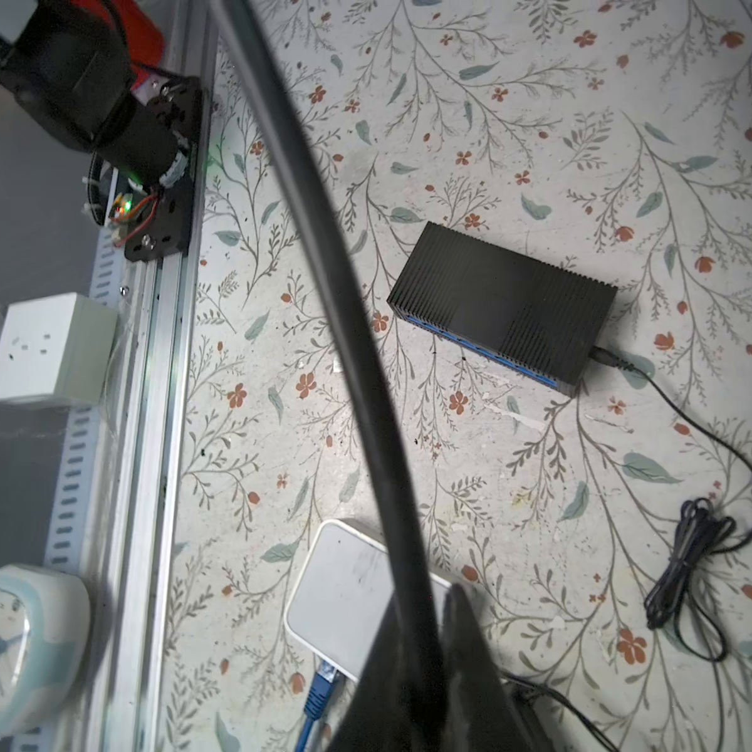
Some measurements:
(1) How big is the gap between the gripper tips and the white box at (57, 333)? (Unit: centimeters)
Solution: 42.3 centimeters
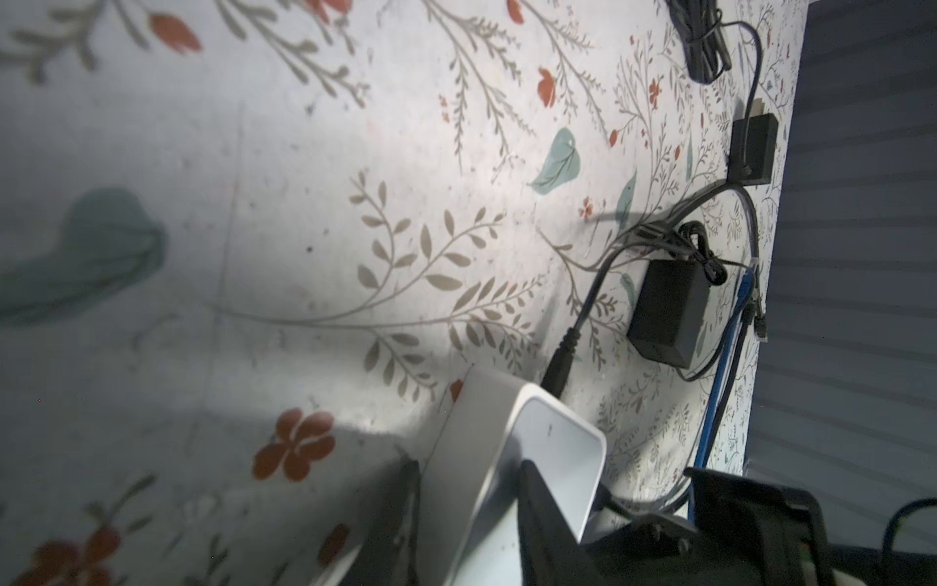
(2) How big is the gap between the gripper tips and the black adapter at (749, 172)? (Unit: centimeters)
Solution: 32.9 centimeters
